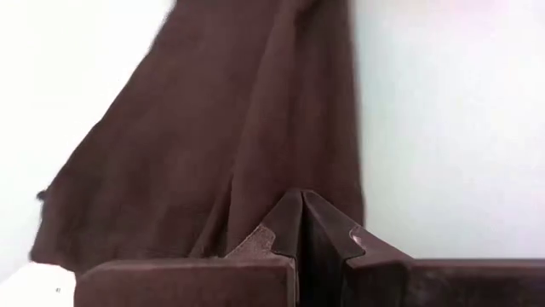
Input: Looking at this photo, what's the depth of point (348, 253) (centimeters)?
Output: 6.0
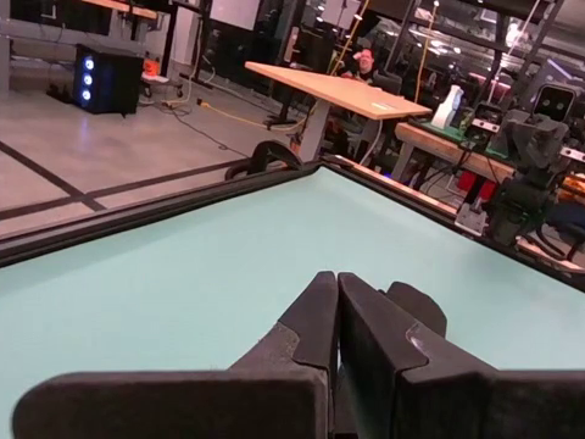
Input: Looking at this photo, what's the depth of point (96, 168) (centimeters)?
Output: 241.3
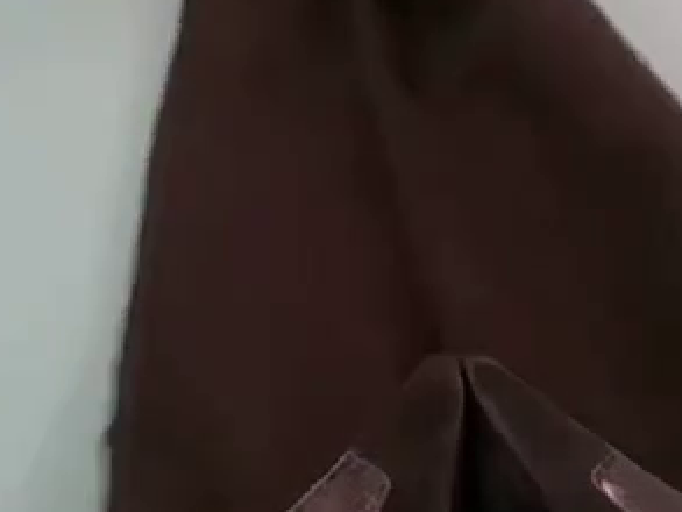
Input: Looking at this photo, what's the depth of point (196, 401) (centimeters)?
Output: 15.8
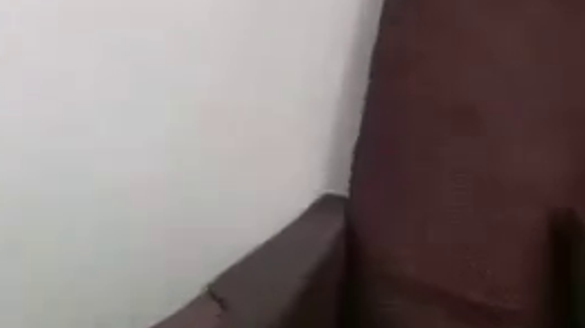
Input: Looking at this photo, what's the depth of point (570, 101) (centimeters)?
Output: 10.7
